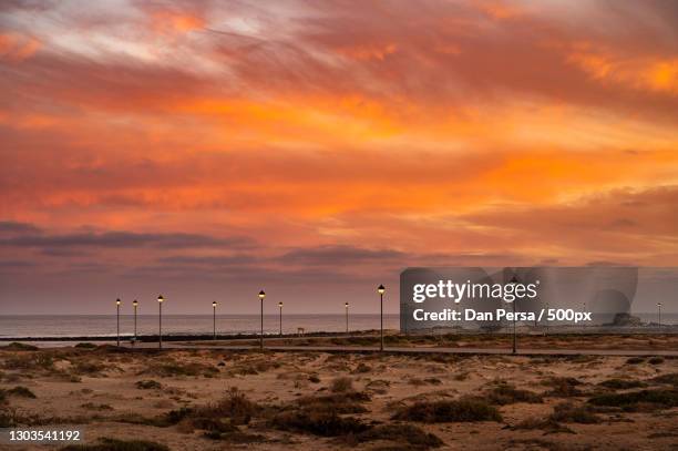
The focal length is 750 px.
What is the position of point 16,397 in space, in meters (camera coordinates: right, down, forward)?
(-13.66, 7.26, 31.62)

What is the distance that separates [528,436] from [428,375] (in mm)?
21665

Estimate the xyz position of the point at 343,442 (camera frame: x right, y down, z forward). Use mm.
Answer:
(146, 6347, 21859)

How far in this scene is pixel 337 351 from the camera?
57.1 meters

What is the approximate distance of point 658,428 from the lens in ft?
74.5

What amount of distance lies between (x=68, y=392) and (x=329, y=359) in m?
21.8

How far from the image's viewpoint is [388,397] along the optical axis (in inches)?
1332

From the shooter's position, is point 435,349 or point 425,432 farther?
point 435,349

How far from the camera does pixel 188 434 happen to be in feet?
76.0

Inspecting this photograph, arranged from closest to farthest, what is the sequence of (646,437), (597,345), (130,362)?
(646,437)
(130,362)
(597,345)

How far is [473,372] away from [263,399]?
15.3 metres

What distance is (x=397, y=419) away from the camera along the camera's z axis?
2620 centimetres

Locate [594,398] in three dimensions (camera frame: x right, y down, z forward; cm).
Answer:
(1009, 683, 2956)

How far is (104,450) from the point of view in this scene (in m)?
19.0

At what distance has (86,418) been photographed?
25.7 metres

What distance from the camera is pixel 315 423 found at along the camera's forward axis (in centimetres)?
2416

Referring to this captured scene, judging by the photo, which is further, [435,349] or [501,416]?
[435,349]

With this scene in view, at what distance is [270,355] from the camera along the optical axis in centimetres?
5675

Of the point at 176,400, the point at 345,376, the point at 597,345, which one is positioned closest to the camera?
the point at 176,400

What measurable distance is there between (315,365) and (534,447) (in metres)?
31.1

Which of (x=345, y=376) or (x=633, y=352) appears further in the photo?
(x=633, y=352)

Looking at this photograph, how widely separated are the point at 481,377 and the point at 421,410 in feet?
55.1

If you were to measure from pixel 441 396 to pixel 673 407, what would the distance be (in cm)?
917
